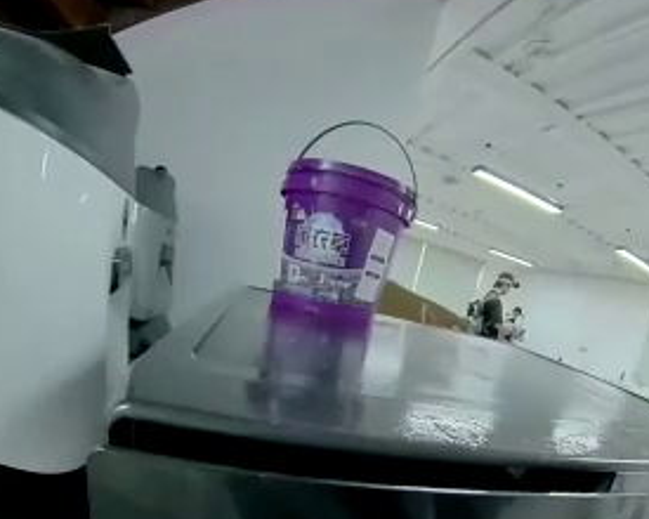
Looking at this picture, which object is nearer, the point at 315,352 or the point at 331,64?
the point at 315,352

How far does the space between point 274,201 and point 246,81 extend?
0.50 meters

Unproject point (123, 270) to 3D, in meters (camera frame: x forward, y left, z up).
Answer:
(0.458, 0.260, -0.002)

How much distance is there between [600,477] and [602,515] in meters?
0.02

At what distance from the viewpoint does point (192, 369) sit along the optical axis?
0.14 meters

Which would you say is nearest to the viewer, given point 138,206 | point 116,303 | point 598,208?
point 116,303

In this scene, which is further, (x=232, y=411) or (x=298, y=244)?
(x=298, y=244)

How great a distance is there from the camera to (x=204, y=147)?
1.46m

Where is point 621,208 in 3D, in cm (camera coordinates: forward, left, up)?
(330.9, -324.7, 81.9)

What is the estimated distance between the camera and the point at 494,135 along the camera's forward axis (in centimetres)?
325.7

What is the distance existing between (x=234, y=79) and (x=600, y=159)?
297.1 centimetres

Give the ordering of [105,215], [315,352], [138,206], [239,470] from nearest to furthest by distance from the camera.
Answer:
[239,470] < [315,352] < [105,215] < [138,206]

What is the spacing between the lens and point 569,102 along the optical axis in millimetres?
2362

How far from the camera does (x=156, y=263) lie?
40.74 inches

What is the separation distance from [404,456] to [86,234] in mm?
365

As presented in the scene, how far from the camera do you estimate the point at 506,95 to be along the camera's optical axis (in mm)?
2365

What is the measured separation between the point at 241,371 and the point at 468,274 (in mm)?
7571

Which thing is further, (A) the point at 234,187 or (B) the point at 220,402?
(A) the point at 234,187

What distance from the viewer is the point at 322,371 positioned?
161 mm

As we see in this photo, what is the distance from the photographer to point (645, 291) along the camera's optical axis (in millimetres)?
4672

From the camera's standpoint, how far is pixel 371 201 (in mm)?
406

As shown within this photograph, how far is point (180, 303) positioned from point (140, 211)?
2.121 feet

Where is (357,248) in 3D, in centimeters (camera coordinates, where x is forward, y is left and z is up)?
(40.6, -3.6, 1.2)
